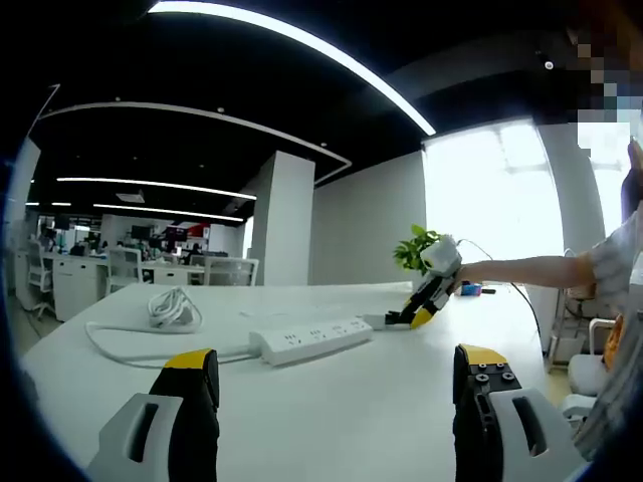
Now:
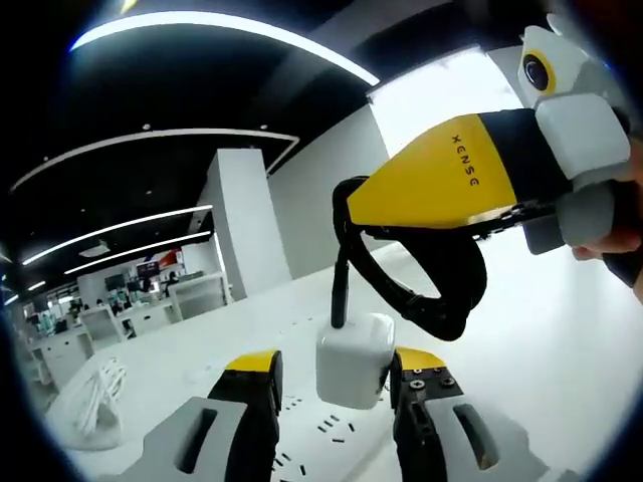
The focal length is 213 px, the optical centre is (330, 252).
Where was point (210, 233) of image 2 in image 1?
[242, 221]
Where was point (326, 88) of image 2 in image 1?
[387, 126]
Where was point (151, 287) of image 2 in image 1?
[174, 250]
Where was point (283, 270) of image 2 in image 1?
[303, 275]
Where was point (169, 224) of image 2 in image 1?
[208, 199]
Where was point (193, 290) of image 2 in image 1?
[223, 266]
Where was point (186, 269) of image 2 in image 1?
[209, 246]
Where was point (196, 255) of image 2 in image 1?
[222, 236]
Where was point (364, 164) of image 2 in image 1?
[403, 205]
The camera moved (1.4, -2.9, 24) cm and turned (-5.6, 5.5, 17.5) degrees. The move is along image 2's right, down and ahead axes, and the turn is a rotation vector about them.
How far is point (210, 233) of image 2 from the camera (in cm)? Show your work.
Same point in image 1: (242, 221)
Lens distortion: too large to triangulate
Depth by eye ≈ 449.1 cm
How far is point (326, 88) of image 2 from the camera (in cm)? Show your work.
Same point in image 1: (387, 126)
Lens distortion: too large to triangulate
Depth by eye ≈ 201.4 cm
